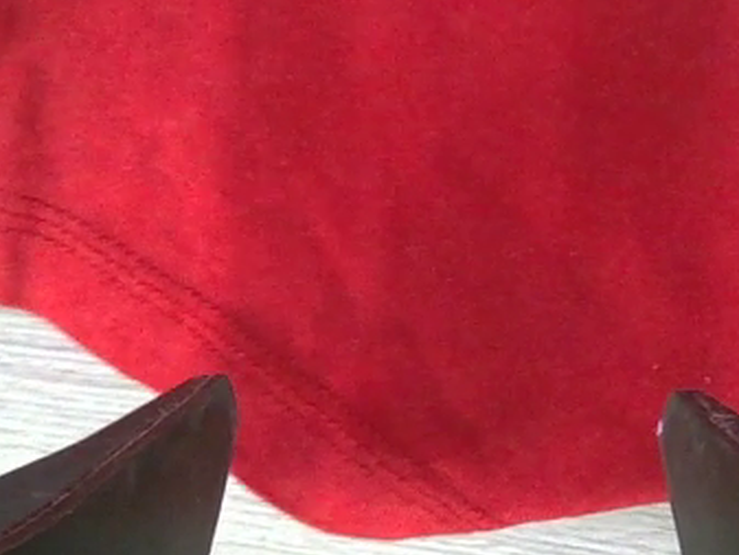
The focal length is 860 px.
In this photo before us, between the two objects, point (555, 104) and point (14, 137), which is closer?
point (555, 104)

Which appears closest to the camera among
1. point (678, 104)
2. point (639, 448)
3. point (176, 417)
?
point (176, 417)

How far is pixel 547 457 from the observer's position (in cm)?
17.6

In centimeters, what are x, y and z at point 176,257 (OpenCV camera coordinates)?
(-3.9, -0.4, 18.1)

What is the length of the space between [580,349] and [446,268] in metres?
0.031

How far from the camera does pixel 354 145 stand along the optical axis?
164 mm

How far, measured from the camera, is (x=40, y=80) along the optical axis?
0.175 metres

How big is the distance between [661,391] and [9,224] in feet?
0.456

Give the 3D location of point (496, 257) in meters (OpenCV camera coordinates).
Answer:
(0.025, -0.004, 0.165)

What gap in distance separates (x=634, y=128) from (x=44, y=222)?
120 millimetres

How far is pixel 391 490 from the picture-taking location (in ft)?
0.613

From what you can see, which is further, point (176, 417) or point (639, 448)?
point (639, 448)

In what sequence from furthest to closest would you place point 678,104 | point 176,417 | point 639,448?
1. point 639,448
2. point 678,104
3. point 176,417

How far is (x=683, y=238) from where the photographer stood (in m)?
0.156

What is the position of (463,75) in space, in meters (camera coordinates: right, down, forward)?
(0.017, -0.036, 0.155)

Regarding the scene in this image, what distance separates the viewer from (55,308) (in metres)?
0.191

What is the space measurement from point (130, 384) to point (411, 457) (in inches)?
2.60

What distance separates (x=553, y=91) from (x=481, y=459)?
0.254ft

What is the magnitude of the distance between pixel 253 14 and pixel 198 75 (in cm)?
1.6

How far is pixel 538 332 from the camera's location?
16.8 centimetres

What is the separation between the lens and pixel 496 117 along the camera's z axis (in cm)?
15.7

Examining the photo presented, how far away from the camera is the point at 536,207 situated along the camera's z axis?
16.0cm

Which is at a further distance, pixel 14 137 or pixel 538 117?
pixel 14 137
